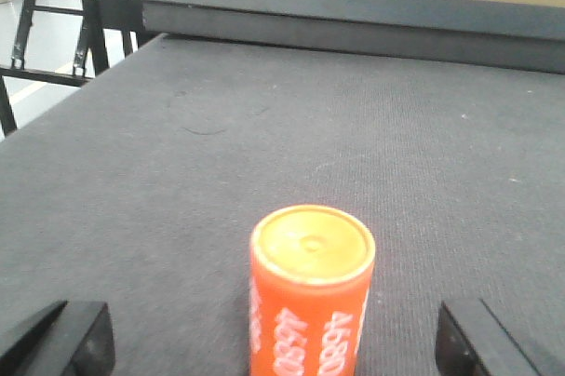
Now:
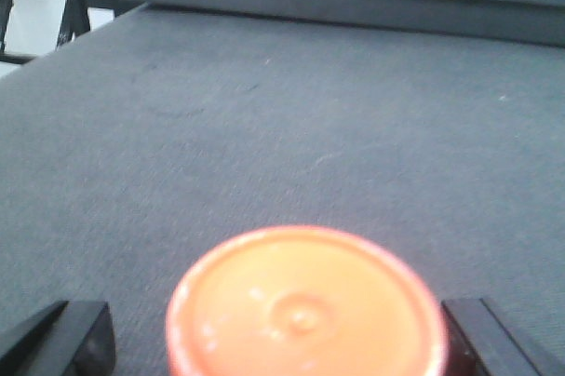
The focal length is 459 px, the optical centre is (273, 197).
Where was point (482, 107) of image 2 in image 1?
[446, 123]
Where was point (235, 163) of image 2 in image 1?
[255, 170]
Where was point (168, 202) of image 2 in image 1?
[210, 199]
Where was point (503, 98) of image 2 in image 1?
[464, 115]
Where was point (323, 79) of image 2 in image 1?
[320, 101]
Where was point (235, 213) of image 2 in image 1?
[258, 207]
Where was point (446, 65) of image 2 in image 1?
[420, 87]
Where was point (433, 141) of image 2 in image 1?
[405, 152]
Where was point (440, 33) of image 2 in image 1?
[418, 58]
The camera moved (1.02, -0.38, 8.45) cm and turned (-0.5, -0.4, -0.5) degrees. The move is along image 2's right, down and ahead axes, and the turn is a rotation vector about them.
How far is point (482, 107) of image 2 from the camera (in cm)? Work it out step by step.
Same point in image 1: (446, 123)
Lens distortion: small
Corrected for the turn = (446, 123) rotated by (0.5, 0.4, 0.5) degrees = (451, 120)
Parallax in x = 451 - 482 = -31 px
Pixels from centre = 451 - 273 = 178 px
Depth = (focal length * move right - pixels from centre * move ahead) / parallax = (459 * 1.02 - 178 * 8.45) / (-31) = (468.18 - 1504.1) / (-31) = -1035.92 / (-31) = 33.4 cm
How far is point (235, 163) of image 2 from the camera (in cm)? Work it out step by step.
Same point in image 1: (255, 170)
Lens distortion: small
Corrected for the turn = (255, 170) rotated by (0.5, 0.4, 0.5) degrees = (258, 166)
Parallax in x = 258 - 235 = 23 px
Pixels from centre = 258 - 273 = -15 px
Depth = (focal length * move right - pixels from centre * move ahead) / parallax = (459 * 1.02 - (-15) * 8.45) / 23 = (468.18 - (-126.75)) / 23 = 594.93 / 23 = 25.9 cm
